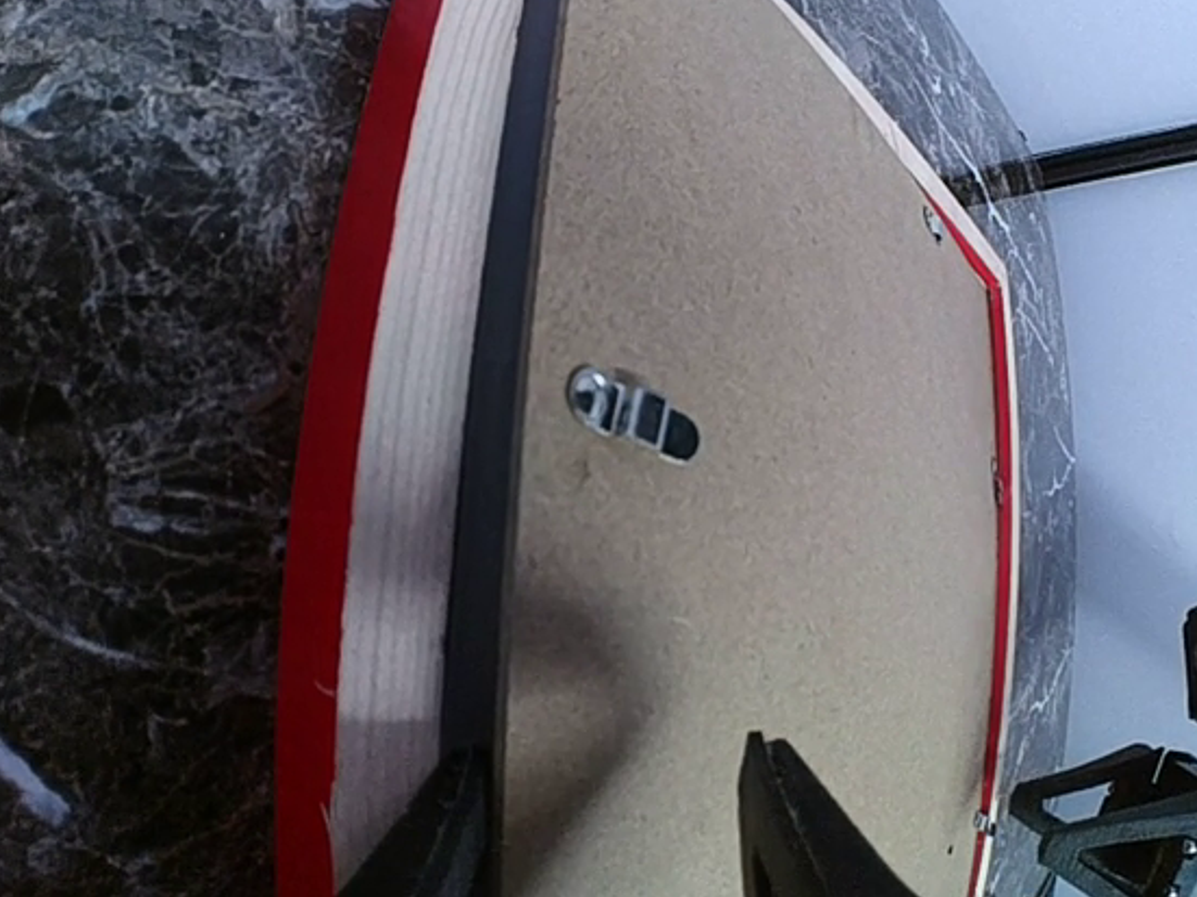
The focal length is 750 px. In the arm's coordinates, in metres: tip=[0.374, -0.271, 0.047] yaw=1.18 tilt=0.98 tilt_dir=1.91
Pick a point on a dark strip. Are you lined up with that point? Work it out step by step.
Dark strip: pixel (479, 620)
Spot straight below the gripper: (535, 752)
Error right in the picture: about -0.007 m
Error up in the picture: about 0.021 m
Picture right, in the arm's axes = (cos(yaw), sin(yaw)) = (cos(1.18), sin(1.18)) = (0.381, 0.925)
Picture up, in the arm's axes = (-sin(yaw), cos(yaw)) = (-0.925, 0.381)
Move = error right * picture right + error up * picture up = -0.007 * (0.381, 0.925) + 0.021 * (-0.925, 0.381) = (-0.022, 0.002) m
Goal = tip + move = (0.374, -0.271) + (-0.022, 0.002) = (0.352, -0.269) m
Length of the move = sqrt((-0.022)^2 + 0.002^2) = 0.022 m
Lined up (within 0.02 m)? 0.022 >= 0.02, so no
